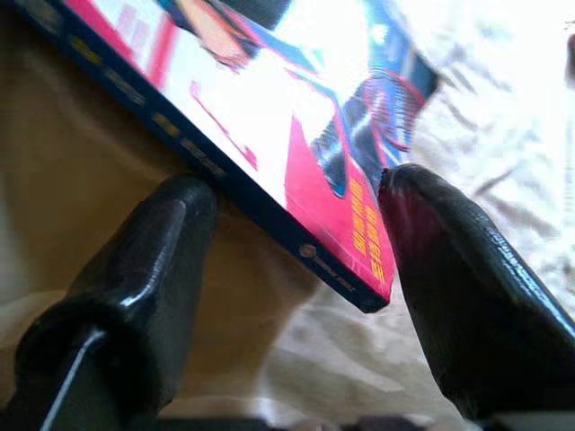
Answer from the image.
Okay, the surface at (353,370) versus the surface at (281,204): which one's closer to the camera? Answer in a sentence.
Of the surface at (353,370) and the surface at (281,204), nearest the camera position is the surface at (281,204).
please estimate depth for the surface at (315,200)
Give it in centimetres. Answer in a sentence.
Along the camera's viewing axis, the surface at (315,200) is 10.7 centimeters out.
What's the difference between how far the surface at (513,145) is and how far the surface at (334,39) is from the camera? Give it in centimetres. Answer in a sentence.
The depth of the surface at (513,145) exceeds that of the surface at (334,39) by 14.3 centimeters.
